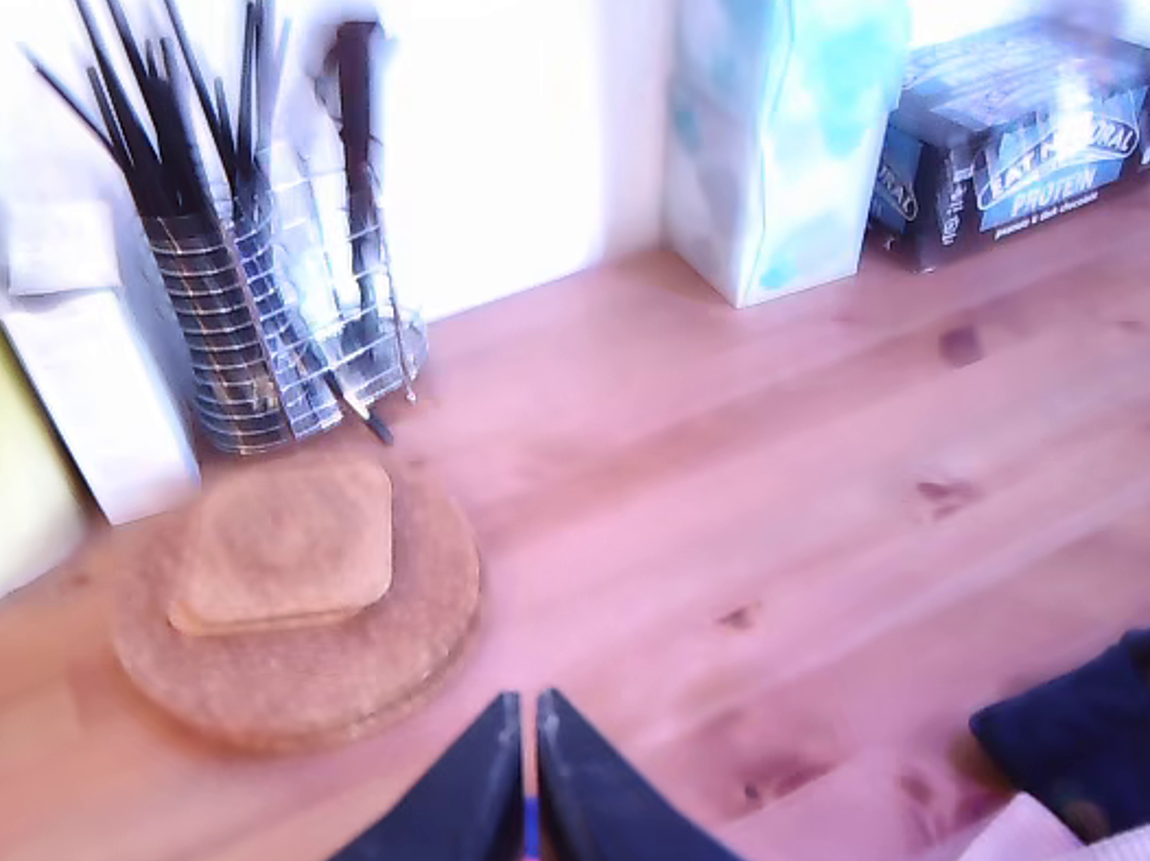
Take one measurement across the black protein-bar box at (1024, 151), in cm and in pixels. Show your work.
True size ≈ 15.2 cm
Edges: (980, 36), (1051, 220)
Size in pixels = √((1051 - 980)² + (220 - 36)²) = 197 px
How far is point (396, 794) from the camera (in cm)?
44.3
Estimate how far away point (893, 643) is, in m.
0.477
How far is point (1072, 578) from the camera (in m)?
0.497
